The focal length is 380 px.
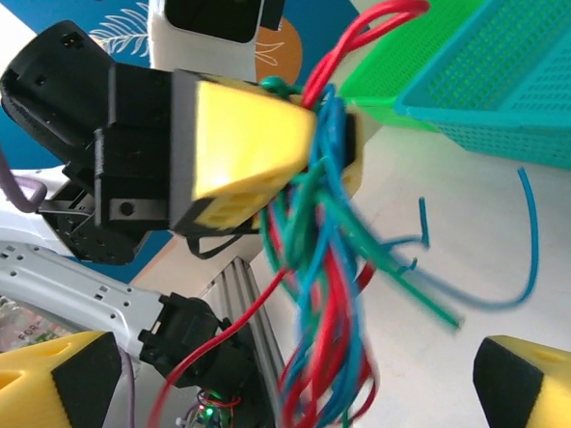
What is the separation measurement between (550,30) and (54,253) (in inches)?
25.52

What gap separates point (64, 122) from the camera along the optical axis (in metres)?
0.205

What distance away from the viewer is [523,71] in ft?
1.540

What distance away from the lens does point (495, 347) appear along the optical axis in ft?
0.278

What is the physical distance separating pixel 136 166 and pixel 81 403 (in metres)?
0.095

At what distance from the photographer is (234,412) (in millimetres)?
455

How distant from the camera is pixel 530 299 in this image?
297mm

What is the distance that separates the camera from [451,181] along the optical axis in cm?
45.8

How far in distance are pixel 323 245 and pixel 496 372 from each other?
0.049 meters

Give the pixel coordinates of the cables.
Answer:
[322,304]

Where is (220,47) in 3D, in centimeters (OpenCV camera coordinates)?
(-3.0, -7.6, 17.3)

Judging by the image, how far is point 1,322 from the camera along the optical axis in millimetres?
791

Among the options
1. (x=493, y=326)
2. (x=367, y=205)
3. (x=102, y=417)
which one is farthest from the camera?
(x=367, y=205)

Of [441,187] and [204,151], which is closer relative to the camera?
[204,151]

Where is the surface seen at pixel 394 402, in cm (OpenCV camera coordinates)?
(9.5, 16.4, 32.6)

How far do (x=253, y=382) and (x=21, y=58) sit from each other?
40.6cm

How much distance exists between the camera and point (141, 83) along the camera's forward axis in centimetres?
14.8

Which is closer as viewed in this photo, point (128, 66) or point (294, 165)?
point (294, 165)
